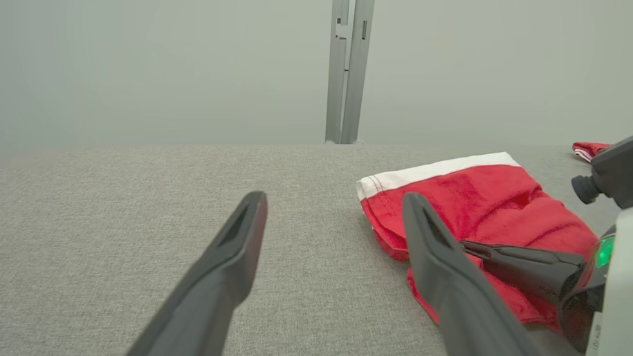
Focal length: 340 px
Estimate how far the garment at [486, 204] lies from the surface at [429, 3] in the physical scene.
[A] 26.3 centimetres [B] 53.9 centimetres
B
Please determine how far apart the surface at [402, 130] and the surface at [520, 68] are.
[A] 60.8 centimetres [B] 127.5 centimetres [C] 29.0 centimetres
C
What's the depth to the surface at [412, 227]?
[A] 16.7 centimetres [B] 9.9 centimetres
B
Compare the depth of the surface at [402, 130] and the garment at [486, 204]. Which is farther?
[A] the surface at [402, 130] [B] the garment at [486, 204]
A
